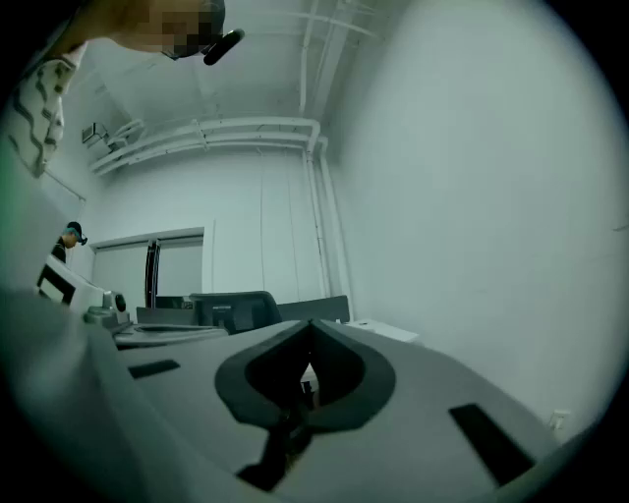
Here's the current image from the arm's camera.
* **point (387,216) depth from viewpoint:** 107 centimeters
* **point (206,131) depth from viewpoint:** 124 centimeters
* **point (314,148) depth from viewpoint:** 166 centimeters
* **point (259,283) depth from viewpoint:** 126 centimeters
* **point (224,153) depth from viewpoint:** 151 centimeters
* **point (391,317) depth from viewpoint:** 106 centimeters
